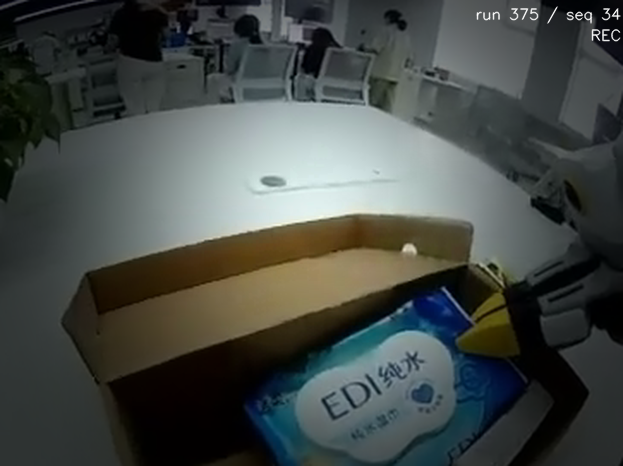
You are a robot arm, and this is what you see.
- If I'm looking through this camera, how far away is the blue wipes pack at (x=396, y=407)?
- 19.3 cm
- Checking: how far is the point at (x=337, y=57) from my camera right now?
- 278.1 cm
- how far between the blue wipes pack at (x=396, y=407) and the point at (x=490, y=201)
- 63.2 cm
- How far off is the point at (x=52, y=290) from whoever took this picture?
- 31.1 cm
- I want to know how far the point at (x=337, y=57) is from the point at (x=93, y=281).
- 297.2 cm
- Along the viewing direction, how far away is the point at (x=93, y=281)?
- 26.8 cm
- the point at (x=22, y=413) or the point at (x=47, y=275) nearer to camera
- the point at (x=22, y=413)
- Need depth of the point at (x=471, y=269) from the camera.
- 29.2 cm
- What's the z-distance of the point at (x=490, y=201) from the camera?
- 70.3 cm
